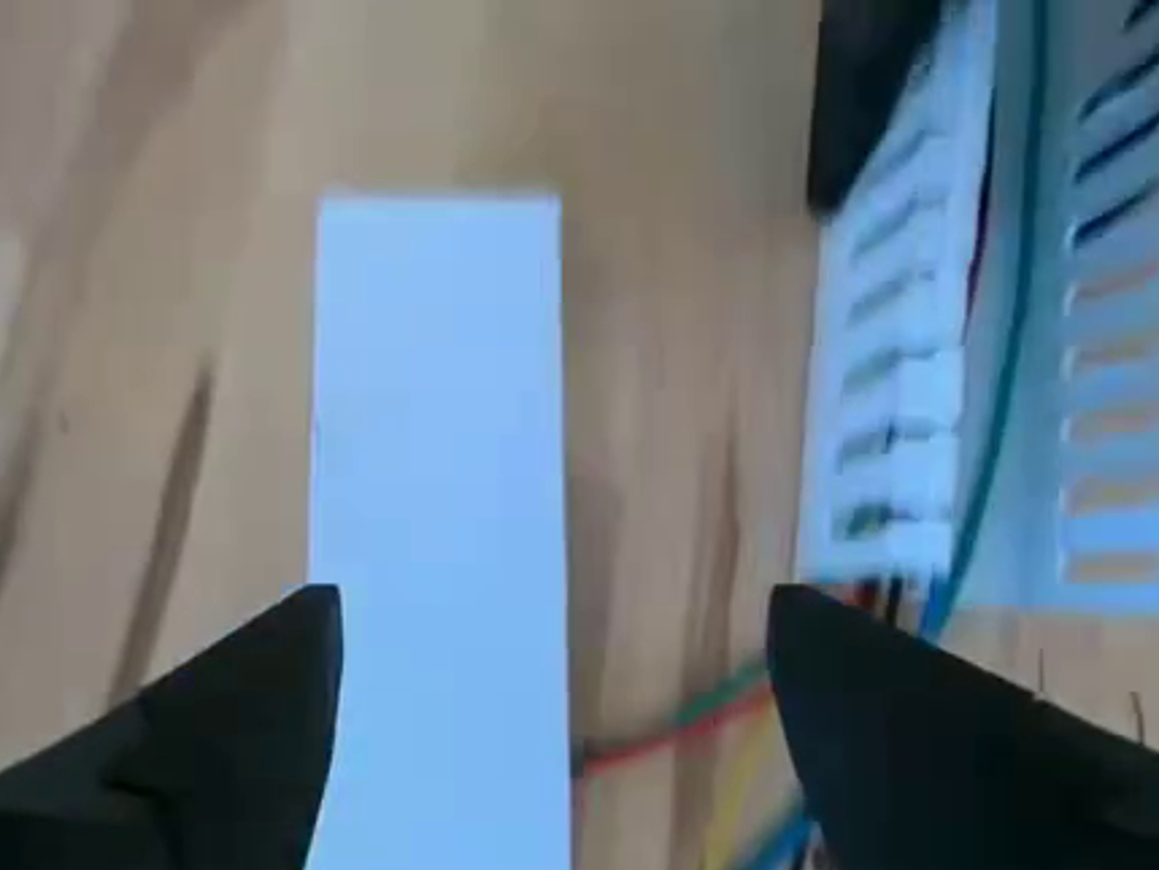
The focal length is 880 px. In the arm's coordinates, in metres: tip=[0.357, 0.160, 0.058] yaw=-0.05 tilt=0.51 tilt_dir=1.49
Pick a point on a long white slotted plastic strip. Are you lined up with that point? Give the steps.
Long white slotted plastic strip: pixel (903, 231)
Where the gripper would land: (551, 630)
Gap right in the image ≈ 0.066 m
Gap up in the image ≈ 0.073 m
Image right, in the arm's axes = (cos(yaw), sin(yaw)) = (cos(-0.05), sin(-0.05)) = (0.999, -0.050)
Image up, in the arm's axes = (-sin(yaw), cos(yaw)) = (0.050, 0.999)
Move = gap right × image right + gap up × image up = 0.066 × (0.999, -0.050) + 0.073 × (0.050, 0.999) = (0.070, 0.070) m
New position = tip + move = (0.357, 0.160) + (0.070, 0.070) = (0.427, 0.230) m
Length of the move = √(0.070² + 0.070²) = 0.099 m
Lined up (within 0.02 m)? 0.099 ≥ 0.02, so no
